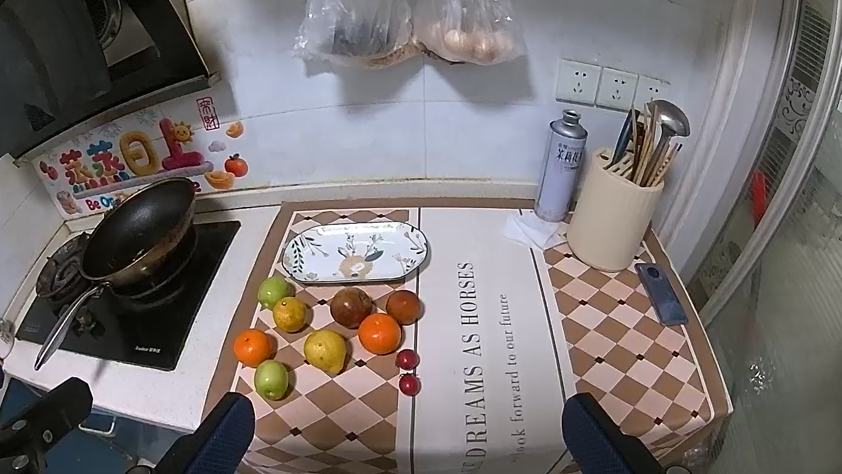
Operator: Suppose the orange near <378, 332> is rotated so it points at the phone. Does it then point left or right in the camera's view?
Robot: right
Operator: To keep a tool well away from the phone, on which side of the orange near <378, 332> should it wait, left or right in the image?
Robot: left
